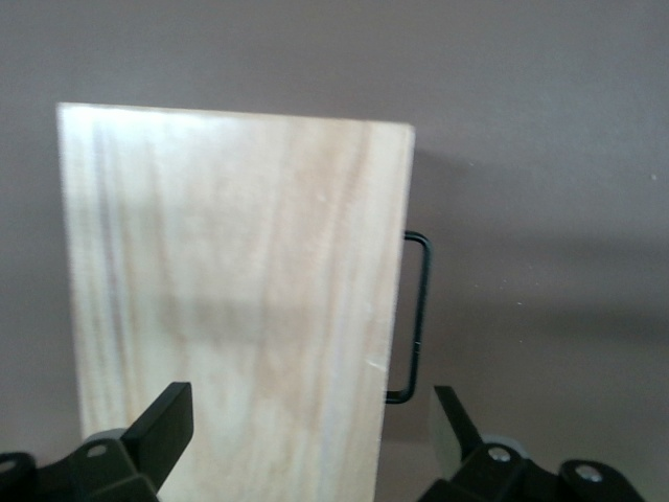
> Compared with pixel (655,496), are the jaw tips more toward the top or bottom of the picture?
The jaw tips are closer to the top edge than pixel (655,496).
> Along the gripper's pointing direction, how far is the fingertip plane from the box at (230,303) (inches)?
6.0 in or so.
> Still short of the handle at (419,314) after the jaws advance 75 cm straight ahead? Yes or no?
no
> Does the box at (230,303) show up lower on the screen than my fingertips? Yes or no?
No.
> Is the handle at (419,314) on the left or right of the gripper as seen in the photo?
Looks like right.
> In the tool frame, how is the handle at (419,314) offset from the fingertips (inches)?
Shift 4.6 in right, 1.8 in down and 14.3 in forward.
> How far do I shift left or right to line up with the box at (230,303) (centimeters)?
About 7.4 cm left, I think.
